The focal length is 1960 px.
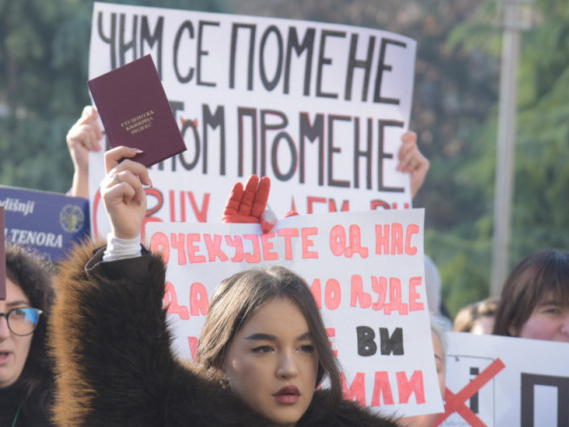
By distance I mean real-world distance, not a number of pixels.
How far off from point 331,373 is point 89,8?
2054cm

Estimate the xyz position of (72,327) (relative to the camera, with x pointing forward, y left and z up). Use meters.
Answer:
(4.65, 0.50, -0.27)

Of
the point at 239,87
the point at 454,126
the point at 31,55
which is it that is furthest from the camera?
the point at 454,126

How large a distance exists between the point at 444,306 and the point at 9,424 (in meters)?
5.17

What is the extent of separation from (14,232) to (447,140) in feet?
103

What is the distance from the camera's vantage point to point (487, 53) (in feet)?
110

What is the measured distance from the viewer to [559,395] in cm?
742

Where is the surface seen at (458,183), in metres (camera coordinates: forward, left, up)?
(34.30, -3.05, 0.53)

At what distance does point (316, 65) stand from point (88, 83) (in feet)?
10.0

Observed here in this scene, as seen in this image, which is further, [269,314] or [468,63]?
[468,63]

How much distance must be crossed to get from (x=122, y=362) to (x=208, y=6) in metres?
22.2

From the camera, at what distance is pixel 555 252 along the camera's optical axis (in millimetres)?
7685

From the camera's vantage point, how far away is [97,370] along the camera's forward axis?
4.59 m

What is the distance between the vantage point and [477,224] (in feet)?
98.5

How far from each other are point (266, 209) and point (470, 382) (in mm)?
1210

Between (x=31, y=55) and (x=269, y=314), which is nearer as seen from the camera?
(x=269, y=314)

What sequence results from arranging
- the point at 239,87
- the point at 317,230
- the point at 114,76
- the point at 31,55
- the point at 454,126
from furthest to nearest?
the point at 454,126 → the point at 31,55 → the point at 239,87 → the point at 317,230 → the point at 114,76

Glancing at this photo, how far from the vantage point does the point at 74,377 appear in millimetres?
4624

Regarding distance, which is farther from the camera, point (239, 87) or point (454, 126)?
point (454, 126)

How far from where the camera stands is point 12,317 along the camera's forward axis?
634cm

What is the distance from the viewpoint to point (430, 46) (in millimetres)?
39400

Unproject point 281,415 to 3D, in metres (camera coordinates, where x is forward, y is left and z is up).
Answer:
(5.04, 0.01, -0.52)

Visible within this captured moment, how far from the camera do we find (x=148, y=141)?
5.01 meters
